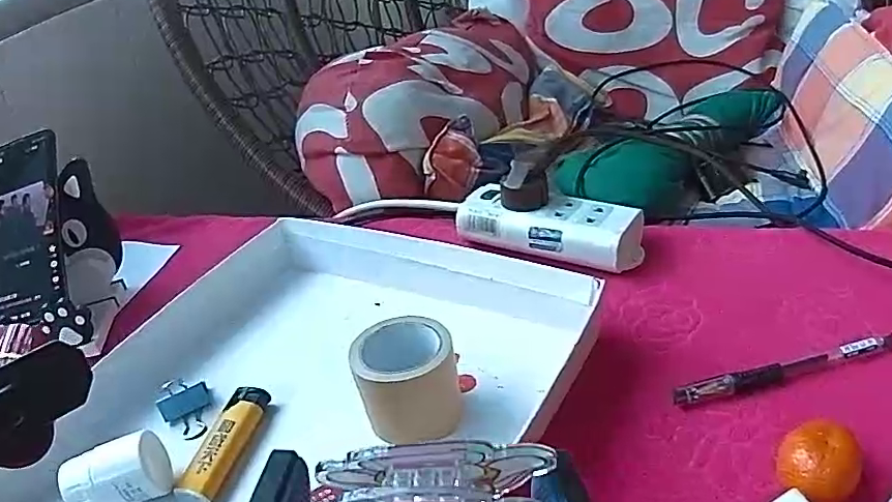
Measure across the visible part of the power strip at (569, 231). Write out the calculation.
Real span ~ 13.2 cm
Opposite edges: (456, 211), (642, 245)
Span in pixels = sqrt((642 - 456)**2 + (245 - 211)**2) = 189 px
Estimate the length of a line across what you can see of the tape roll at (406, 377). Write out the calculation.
Real span ~ 4.9 cm
Opposite edges: (359, 393), (457, 368)
Span in pixels = sqrt((457 - 359)**2 + (393 - 368)**2) = 101 px
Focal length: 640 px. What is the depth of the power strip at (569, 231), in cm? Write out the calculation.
Distance = focal length * real span / span in pixels = 640 * 13.2 / 189 = 44.7 cm
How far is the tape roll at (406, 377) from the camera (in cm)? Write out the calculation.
Distance = focal length * real span / span in pixels = 640 * 4.9 / 101 = 31.0 cm
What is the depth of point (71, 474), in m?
0.297
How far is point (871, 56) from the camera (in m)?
0.440
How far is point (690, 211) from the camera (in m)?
0.514
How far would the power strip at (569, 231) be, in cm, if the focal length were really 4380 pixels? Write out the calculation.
Distance = focal length * real span / span in pixels = 4380 * 13.2 / 189 = 305.9 cm
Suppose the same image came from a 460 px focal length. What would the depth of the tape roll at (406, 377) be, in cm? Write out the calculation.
Distance = focal length * real span / span in pixels = 460 * 4.9 / 101 = 22.3 cm
